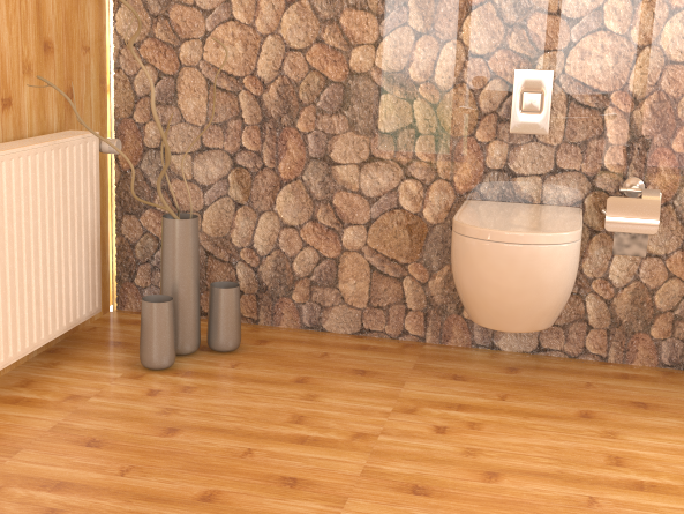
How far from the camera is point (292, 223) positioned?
3.52m

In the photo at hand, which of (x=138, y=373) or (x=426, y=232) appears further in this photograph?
(x=426, y=232)

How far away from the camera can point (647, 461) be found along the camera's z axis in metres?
2.64

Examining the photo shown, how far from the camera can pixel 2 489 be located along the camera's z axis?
7.52 feet

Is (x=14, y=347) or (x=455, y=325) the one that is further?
(x=455, y=325)

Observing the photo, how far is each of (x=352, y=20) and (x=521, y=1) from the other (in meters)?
0.54

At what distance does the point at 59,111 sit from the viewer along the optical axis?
3240mm

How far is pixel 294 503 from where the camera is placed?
2302mm

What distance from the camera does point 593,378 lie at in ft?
10.7

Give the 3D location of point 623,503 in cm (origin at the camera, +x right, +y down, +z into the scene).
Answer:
(65, 57, 239)

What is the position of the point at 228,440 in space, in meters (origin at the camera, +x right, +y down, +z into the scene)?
(-0.29, 0.48, 2.63)

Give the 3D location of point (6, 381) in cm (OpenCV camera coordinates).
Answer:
(-99, 37, 297)

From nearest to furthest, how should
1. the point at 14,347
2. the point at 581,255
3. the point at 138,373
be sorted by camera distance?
the point at 14,347 → the point at 138,373 → the point at 581,255

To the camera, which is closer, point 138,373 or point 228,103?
point 138,373

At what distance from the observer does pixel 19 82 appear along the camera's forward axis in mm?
2983

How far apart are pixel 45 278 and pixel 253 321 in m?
0.87

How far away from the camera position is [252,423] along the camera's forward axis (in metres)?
2.75

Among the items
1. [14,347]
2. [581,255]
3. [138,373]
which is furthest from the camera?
[581,255]

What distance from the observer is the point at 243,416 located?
9.18ft

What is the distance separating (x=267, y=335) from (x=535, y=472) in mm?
1274

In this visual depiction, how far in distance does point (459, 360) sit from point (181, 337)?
91 cm

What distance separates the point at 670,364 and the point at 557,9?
1.18 m

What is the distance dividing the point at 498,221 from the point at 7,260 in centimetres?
140
